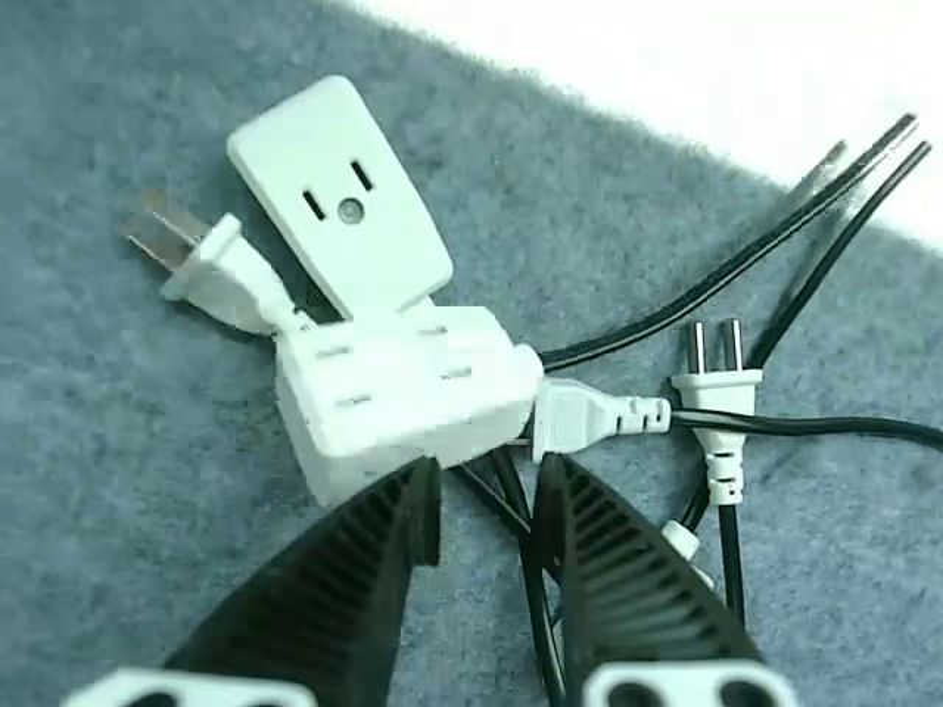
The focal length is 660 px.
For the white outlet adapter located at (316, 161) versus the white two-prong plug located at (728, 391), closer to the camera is the white outlet adapter.
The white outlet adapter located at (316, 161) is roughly 3cm across.
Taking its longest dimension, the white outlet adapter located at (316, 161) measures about 5cm.
